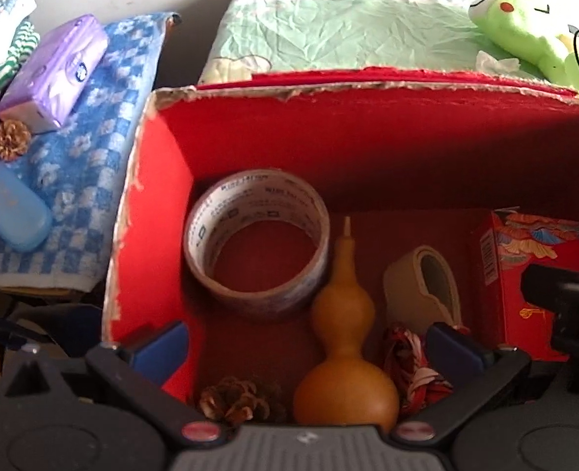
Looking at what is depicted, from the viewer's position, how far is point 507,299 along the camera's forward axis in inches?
7.82

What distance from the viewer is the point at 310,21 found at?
409 mm

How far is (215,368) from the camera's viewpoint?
23.5 centimetres

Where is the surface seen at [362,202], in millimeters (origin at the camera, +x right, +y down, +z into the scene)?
(53, -25, 265)

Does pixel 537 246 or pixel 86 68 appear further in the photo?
pixel 86 68

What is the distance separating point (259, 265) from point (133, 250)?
0.133 m

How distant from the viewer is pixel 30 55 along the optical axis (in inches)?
14.46

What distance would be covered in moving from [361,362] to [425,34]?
0.405 metres

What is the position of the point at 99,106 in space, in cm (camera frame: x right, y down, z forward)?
(-23.7, -15.8, 38.9)

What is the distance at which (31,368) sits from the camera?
7.4 cm

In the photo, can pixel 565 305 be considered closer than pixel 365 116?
Yes

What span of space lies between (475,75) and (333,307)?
157 millimetres

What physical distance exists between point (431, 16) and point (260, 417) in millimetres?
510

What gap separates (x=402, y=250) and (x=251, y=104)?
0.506 ft

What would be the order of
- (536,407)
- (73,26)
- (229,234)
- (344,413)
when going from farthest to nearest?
1. (73,26)
2. (229,234)
3. (344,413)
4. (536,407)

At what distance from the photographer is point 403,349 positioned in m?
0.209

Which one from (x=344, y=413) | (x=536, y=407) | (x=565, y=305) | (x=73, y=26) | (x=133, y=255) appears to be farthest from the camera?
(x=73, y=26)

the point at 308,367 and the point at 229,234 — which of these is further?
the point at 229,234

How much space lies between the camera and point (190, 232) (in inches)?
8.51

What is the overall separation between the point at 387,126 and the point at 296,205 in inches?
3.38

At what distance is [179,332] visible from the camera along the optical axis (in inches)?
5.42

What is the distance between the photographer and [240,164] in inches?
8.90

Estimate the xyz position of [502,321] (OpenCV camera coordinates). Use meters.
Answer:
(0.132, 0.054, 0.195)
